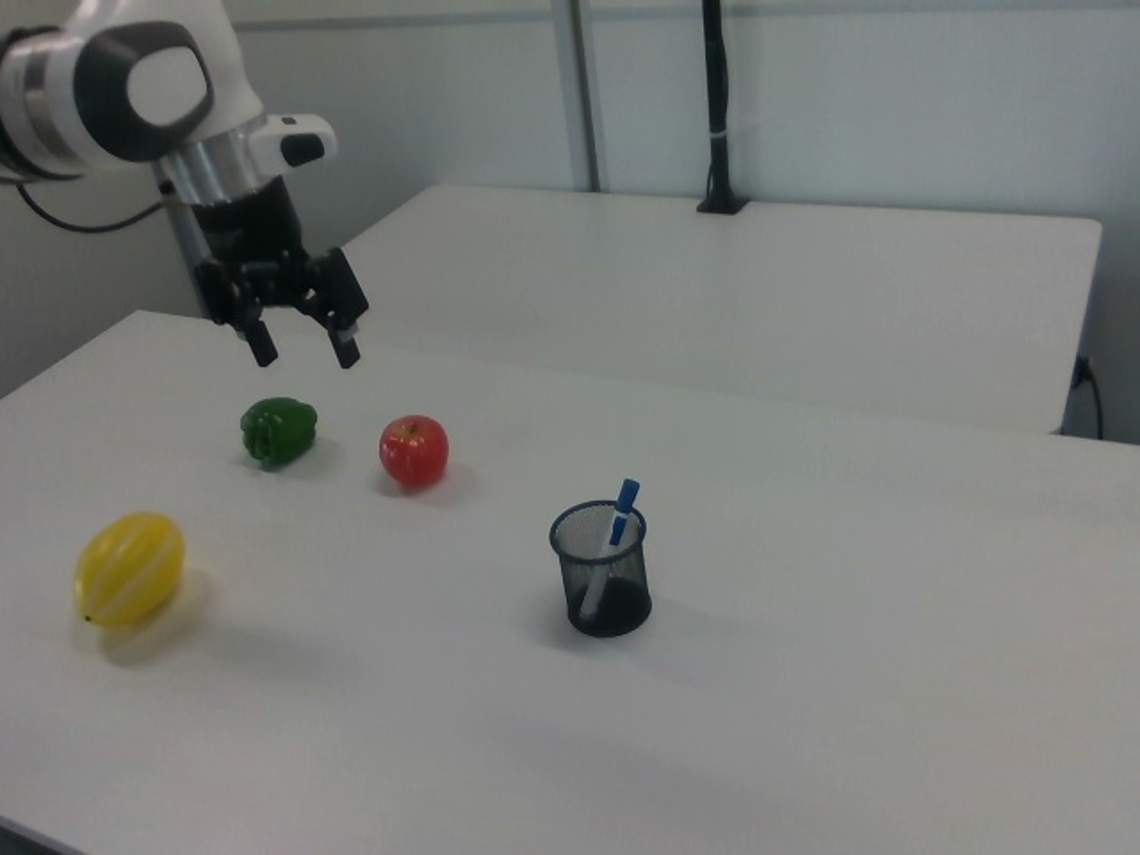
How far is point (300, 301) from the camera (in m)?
0.89
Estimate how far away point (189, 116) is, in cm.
75.4
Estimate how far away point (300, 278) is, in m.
0.88
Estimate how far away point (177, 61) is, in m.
0.73
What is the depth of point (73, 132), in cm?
70.8
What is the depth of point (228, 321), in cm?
94.8
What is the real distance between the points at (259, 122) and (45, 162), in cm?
15.6
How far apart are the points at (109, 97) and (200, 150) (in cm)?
10.7
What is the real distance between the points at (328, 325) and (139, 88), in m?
0.24
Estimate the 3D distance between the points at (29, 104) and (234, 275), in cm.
22.7
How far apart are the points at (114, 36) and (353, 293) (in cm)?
26.3
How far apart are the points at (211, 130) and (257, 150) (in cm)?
3.6
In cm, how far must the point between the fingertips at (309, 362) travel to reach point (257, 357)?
4.8
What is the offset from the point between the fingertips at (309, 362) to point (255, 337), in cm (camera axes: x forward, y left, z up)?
0.2, 4.7, 2.2
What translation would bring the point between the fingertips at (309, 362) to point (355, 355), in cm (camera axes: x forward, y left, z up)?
-3.1, -4.7, 0.4
